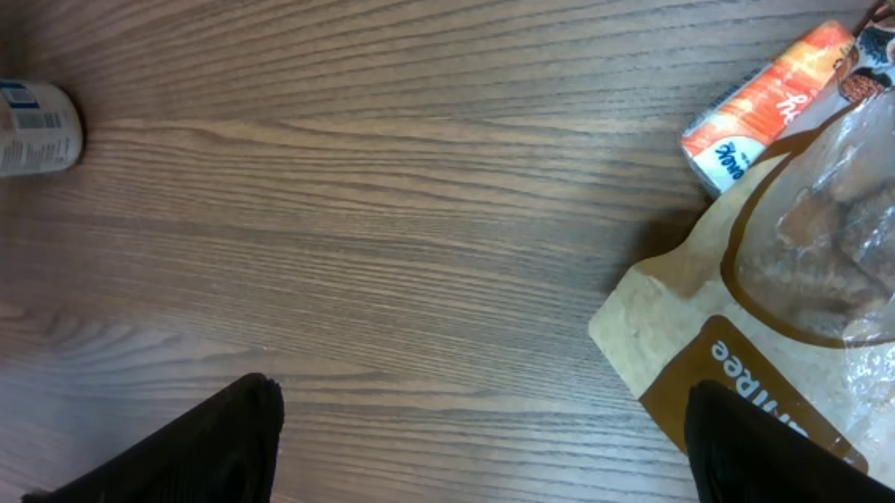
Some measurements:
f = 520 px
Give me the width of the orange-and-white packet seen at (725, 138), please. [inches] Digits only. 1.0
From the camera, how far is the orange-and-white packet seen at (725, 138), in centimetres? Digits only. 22.2
